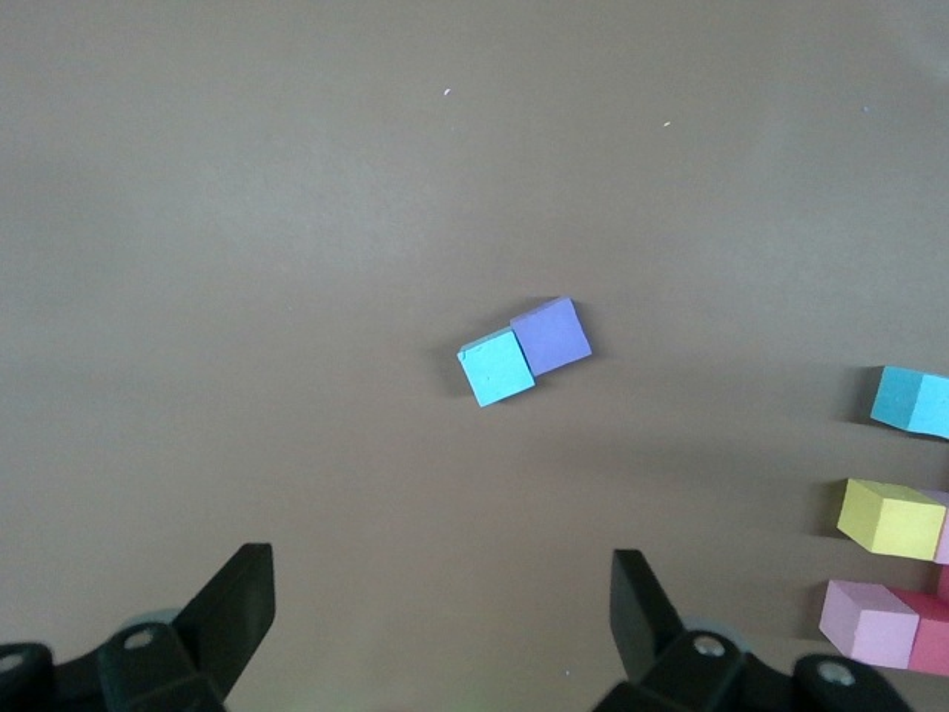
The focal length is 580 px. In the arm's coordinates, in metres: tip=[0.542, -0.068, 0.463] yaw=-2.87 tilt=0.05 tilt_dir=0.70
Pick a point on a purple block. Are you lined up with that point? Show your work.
Purple block: pixel (549, 333)
Where the gripper would land: (488, 380)
Gap right in the picture ≈ 0.059 m
Gap up in the picture ≈ 0.046 m
Picture right, in the arm's axes = (cos(yaw), sin(yaw)) = (cos(-2.87), sin(-2.87)) = (-0.963, -0.268)
Picture up, in the arm's axes = (-sin(yaw), cos(yaw)) = (0.268, -0.963)
Move = gap right × picture right + gap up × picture up = 0.059 × (-0.963, -0.268) + 0.046 × (0.268, -0.963) = (-0.044, -0.060) m
New position = tip + move = (0.542, -0.068) + (-0.044, -0.060) = (0.498, -0.128) m
Length of the move = √((-0.044)² + (-0.060)²) = 0.074 m
Lined up (within 0.02 m)? 0.074 ≥ 0.02, so no
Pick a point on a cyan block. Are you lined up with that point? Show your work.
Cyan block: pixel (493, 359)
Where the gripper would land: (488, 380)
Gap right in the picture ≈ 0.005 m
Gap up in the picture ≈ 0.020 m
Picture right, in the arm's axes = (cos(yaw), sin(yaw)) = (cos(-2.87), sin(-2.87)) = (-0.963, -0.268)
Picture up, in the arm's axes = (-sin(yaw), cos(yaw)) = (0.268, -0.963)
Move = gap right × picture right + gap up × picture up = 0.005 × (-0.963, -0.268) + 0.020 × (0.268, -0.963) = (0.001, -0.021) m
New position = tip + move = (0.542, -0.068) + (0.001, -0.021) = (0.543, -0.089) m
Length of the move = √(0.001² + (-0.021)²) = 0.021 m
Lined up (within 0.02 m)? 0.021 ≥ 0.02, so no
